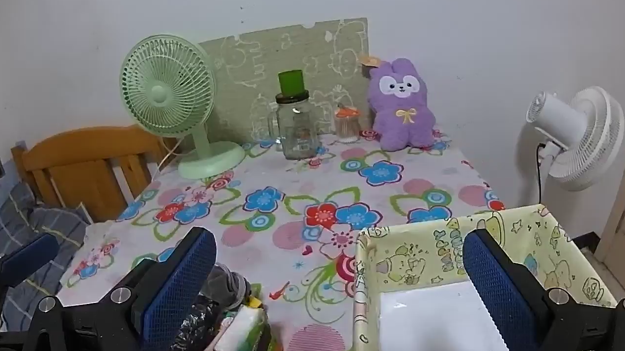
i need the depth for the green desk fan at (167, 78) 49.9 cm, roughly.
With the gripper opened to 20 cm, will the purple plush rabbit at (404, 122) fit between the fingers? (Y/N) Y
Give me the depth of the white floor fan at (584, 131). It's roughly 57.5 cm from the lens.
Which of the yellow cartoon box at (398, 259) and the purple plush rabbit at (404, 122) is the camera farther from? My answer is the purple plush rabbit.
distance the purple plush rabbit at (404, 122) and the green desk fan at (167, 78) Approximately 48.9 cm.
